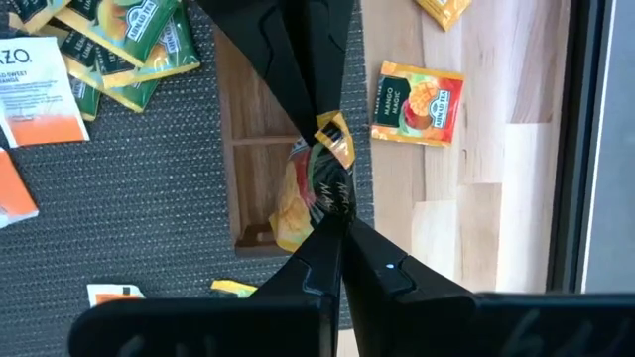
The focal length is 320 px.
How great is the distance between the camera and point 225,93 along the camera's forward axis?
0.272 metres

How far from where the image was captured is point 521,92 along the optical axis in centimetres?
29.1

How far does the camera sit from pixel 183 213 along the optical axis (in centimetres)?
29.1

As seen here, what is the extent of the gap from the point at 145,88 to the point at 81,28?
62mm

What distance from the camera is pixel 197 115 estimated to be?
0.277 meters

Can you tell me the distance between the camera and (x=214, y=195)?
0.950 feet

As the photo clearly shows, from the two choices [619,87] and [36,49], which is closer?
[36,49]

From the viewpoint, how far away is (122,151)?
27.8cm

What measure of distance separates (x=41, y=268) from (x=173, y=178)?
0.148 m

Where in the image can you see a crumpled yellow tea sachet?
[303,188]

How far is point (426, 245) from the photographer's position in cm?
31.0

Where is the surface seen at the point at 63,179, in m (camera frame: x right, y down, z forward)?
(-0.218, 0.002, 0.279)

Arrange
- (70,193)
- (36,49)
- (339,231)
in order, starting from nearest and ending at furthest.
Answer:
(339,231) → (36,49) → (70,193)

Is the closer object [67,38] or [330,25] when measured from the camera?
[330,25]

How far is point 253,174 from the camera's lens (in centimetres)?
28.7

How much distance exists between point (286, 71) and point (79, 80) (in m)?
0.247

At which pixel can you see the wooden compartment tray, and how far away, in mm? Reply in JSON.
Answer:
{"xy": [260, 160], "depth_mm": 285}

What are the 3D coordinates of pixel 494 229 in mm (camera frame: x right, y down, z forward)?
(173, 50, 311)

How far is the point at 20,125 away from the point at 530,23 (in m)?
0.441
